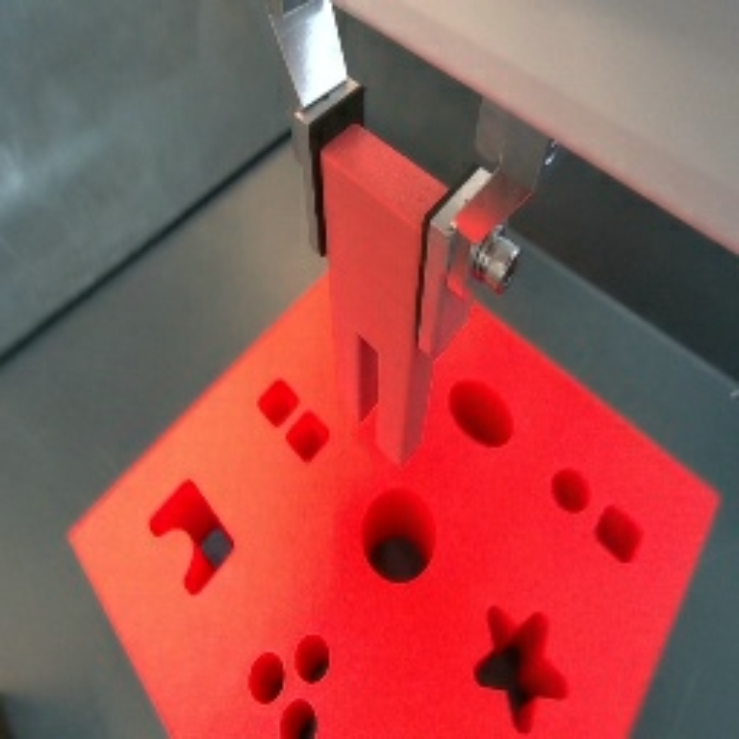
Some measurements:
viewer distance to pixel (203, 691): 188 millimetres
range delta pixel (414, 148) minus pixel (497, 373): 155 millimetres
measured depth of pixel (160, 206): 389 millimetres
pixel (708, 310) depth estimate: 293 millimetres
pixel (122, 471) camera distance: 291 millimetres
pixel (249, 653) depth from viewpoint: 194 millimetres
